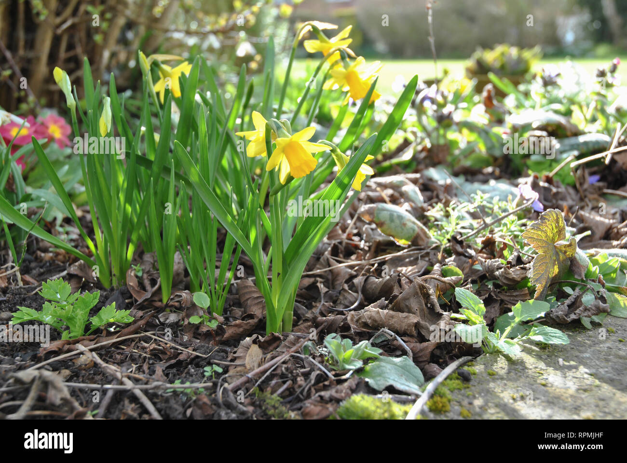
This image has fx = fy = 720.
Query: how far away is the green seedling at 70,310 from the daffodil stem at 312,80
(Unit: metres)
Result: 0.28 metres.
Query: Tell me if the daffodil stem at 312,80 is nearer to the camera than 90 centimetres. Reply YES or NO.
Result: YES.
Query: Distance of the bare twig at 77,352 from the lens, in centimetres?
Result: 53 centimetres.
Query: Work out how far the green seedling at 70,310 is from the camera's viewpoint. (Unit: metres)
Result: 0.54 metres.
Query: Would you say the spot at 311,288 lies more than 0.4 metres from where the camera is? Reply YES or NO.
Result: YES.
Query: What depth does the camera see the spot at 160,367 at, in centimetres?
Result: 52 centimetres.
